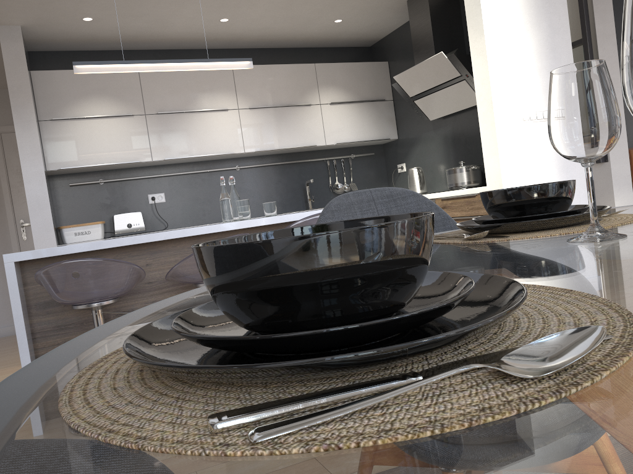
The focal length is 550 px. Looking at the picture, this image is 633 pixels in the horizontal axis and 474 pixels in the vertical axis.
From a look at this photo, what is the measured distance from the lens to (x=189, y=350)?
354mm

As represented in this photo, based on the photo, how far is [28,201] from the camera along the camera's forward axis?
4.07m

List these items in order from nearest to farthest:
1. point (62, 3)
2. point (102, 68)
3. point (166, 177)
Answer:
point (102, 68)
point (62, 3)
point (166, 177)

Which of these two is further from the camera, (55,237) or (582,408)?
(55,237)

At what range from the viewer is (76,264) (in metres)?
2.34

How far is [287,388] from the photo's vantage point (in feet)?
0.90

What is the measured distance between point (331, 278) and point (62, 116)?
471 cm

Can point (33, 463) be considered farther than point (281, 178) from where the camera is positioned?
No

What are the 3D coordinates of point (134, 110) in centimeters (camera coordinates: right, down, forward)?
(-154, -107, 463)

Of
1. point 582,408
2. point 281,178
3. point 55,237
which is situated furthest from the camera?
point 281,178

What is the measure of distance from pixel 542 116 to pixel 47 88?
3742 millimetres

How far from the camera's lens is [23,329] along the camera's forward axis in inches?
96.8

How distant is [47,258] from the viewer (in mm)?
2678

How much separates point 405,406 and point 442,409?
16mm

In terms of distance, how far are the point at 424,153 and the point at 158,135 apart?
2464 millimetres

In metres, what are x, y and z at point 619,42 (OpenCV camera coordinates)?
(3.34, -2.15, 6.04)

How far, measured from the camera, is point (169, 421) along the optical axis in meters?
0.25

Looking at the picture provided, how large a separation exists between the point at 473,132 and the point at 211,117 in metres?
2.28

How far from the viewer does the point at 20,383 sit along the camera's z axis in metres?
0.37

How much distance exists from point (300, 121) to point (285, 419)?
5.13m

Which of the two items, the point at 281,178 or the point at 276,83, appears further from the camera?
the point at 281,178

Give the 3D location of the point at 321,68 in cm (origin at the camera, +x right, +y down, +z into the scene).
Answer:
(4, -164, 531)

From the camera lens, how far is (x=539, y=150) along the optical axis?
366cm
